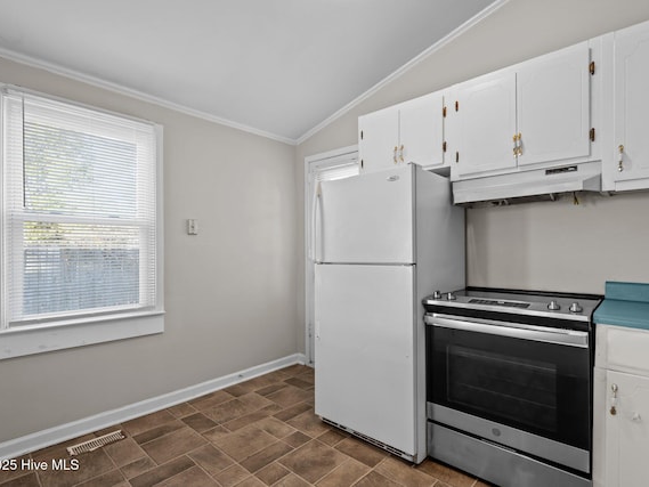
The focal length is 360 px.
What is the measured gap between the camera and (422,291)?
2150 millimetres

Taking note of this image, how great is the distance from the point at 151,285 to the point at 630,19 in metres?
3.62

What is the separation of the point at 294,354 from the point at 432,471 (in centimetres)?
222

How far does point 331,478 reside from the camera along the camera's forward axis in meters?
2.02

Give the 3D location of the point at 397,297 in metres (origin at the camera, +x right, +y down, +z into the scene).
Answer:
(0.44, 0.32, 2.15)

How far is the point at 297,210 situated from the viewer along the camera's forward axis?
4056mm

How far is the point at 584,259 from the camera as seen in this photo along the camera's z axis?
6.97 ft

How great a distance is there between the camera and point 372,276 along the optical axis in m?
2.28

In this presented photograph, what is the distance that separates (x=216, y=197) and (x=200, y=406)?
5.86 feet

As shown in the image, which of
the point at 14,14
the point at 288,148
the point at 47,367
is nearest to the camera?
the point at 14,14

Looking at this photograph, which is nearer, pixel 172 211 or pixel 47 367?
pixel 47 367

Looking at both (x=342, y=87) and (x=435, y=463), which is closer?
(x=435, y=463)

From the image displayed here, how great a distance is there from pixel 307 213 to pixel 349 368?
6.29 feet

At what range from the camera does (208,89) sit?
2.98 meters

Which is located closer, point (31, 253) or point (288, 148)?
point (31, 253)

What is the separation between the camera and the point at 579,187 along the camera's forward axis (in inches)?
70.9

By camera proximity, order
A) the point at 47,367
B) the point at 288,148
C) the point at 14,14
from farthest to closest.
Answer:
1. the point at 288,148
2. the point at 47,367
3. the point at 14,14

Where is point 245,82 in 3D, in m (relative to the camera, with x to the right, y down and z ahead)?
(-0.64, -1.32, 2.99)

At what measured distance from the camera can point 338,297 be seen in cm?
249

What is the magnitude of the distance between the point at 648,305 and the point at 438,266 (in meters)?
1.09

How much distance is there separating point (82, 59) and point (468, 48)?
8.78 feet

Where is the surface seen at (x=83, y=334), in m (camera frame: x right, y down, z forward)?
(-1.66, 0.63, 2.58)

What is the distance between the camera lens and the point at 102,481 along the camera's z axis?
2.05 m
